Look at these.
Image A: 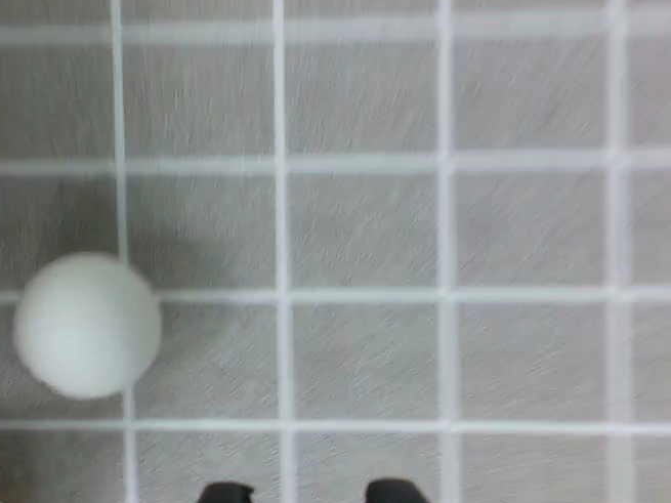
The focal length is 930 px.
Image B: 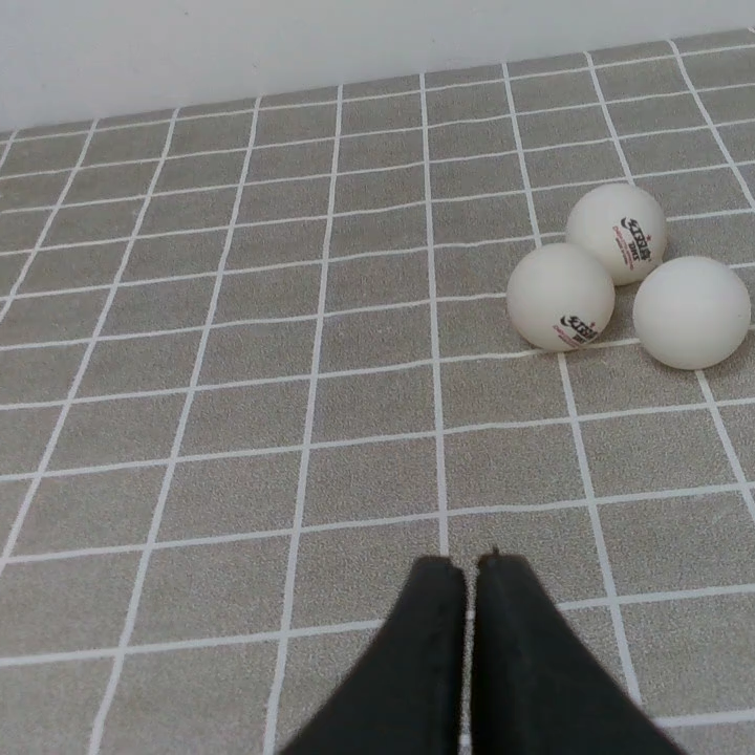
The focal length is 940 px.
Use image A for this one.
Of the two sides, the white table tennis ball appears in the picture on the left.
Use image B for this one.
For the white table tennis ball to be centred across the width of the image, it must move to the left.
